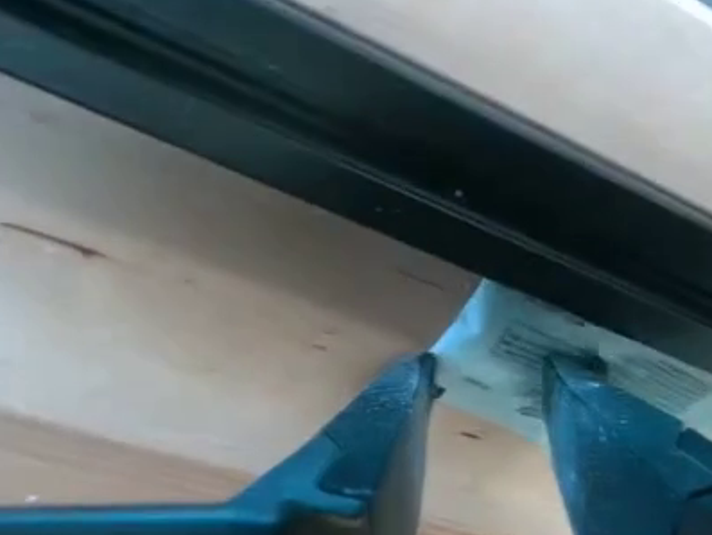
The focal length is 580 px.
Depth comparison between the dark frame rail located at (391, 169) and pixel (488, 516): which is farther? pixel (488, 516)
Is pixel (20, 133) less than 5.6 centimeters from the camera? No.
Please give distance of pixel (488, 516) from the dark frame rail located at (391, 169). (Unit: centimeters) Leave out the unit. 8
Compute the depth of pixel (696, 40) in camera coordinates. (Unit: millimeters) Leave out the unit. 66
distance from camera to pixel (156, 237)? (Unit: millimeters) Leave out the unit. 93
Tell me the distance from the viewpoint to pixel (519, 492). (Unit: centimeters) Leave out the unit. 11
